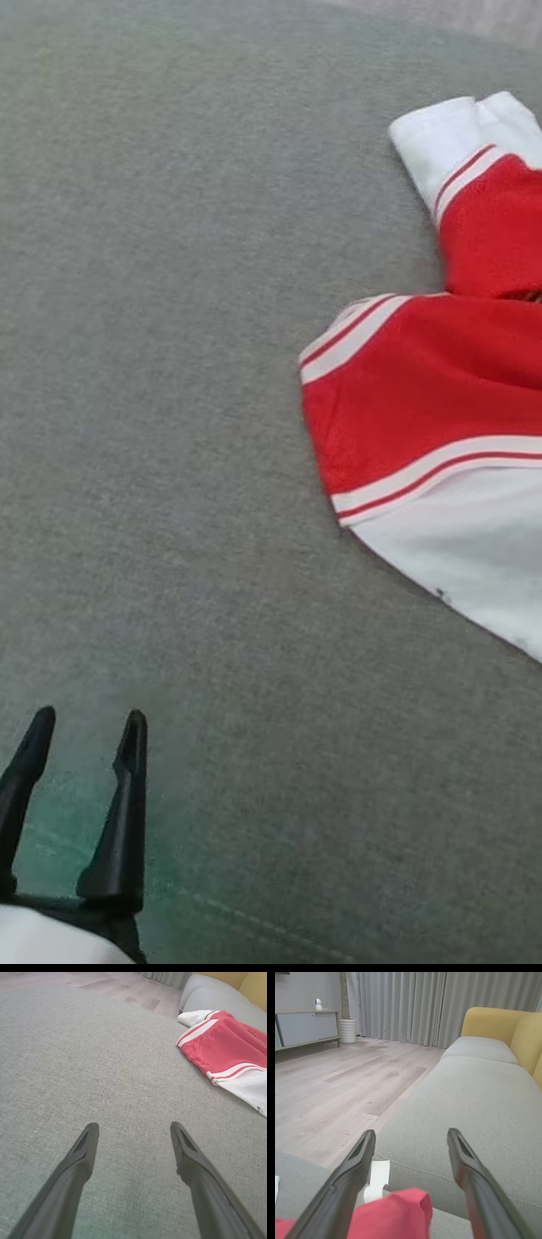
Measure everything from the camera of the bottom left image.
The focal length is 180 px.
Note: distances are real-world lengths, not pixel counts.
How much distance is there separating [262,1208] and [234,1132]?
0.226 feet

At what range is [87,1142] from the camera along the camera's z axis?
8.8cm

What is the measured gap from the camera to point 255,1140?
0.176 metres

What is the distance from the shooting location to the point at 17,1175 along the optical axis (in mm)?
116

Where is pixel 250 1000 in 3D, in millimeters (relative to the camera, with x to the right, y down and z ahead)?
(1130, -1015, 1738)

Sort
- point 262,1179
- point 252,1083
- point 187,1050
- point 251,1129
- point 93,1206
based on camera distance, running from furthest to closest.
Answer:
point 187,1050 > point 252,1083 > point 251,1129 > point 262,1179 > point 93,1206

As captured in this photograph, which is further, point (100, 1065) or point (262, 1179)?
point (100, 1065)

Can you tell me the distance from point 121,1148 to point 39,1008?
0.824ft

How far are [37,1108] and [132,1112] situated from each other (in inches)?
3.15

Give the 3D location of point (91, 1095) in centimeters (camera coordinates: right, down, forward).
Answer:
(-3.9, -0.9, 16.9)

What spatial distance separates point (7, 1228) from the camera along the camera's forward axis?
0.323ft

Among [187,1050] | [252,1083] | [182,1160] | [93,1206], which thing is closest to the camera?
[182,1160]

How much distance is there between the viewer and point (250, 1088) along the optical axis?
0.210 m

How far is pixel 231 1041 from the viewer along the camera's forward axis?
9.67 inches

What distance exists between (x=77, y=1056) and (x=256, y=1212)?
219 millimetres

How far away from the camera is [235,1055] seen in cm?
24.7

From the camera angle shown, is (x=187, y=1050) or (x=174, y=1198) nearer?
(x=174, y=1198)

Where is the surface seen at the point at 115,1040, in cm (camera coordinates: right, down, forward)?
(-2.3, -8.6, 24.3)

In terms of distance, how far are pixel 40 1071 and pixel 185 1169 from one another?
158mm

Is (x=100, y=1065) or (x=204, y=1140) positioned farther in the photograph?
(x=100, y=1065)

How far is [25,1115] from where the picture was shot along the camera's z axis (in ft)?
0.470

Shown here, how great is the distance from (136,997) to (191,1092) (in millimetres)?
2067

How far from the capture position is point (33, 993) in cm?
31.5
